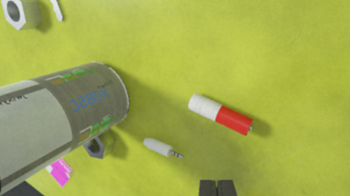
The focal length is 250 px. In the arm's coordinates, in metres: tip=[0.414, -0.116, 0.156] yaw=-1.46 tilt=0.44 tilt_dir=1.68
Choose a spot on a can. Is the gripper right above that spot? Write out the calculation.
Can: pixel (25, 125)
Where the gripper would land: (245, 135)
Gap right in the picture: about -0.118 m
Gap up in the picture: about 0.020 m
Picture right, in the arm's axes = (cos(yaw), sin(yaw)) = (cos(-1.46), sin(-1.46)) = (0.111, -0.994)
Picture up, in the arm's axes = (-sin(yaw), cos(yaw)) = (0.994, 0.111)
Move = gap right * picture right + gap up * picture up = -0.118 * (0.111, -0.994) + 0.020 * (0.994, 0.111) = (0.007, 0.120) m
Goal = tip + move = (0.414, -0.116) + (0.007, 0.120) = (0.421, 0.004) m
Distance to move = sqrt(0.007^2 + 0.120^2) = 0.120 m
Lined up (within 0.02 m)? 0.120 >= 0.02, so no
